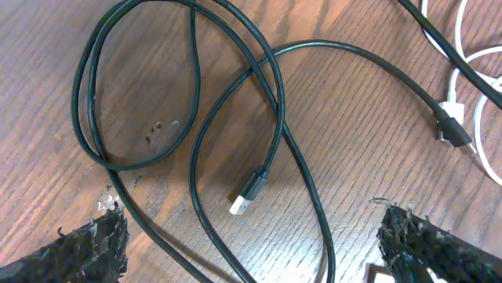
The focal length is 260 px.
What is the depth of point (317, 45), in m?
0.180
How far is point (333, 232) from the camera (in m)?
0.166
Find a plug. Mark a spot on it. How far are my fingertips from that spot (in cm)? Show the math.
Where the fingertips would meet: at (248, 234), depth ~ 9.5 cm
Plug: at (256, 181), depth ~ 16.1 cm
Forward = object depth - fingertip depth = 16.1 - 9.5 = 6.6 cm
Right of the fingertips ~ 0.5 cm
Down from the fingertips ~ -0.9 cm
Distance = sqrt(forward**2 + right**2 + down**2) = sqrt(6.6**2 + 0.5**2 + (-0.9)**2) = 6.7 cm
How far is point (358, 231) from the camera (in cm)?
16.5
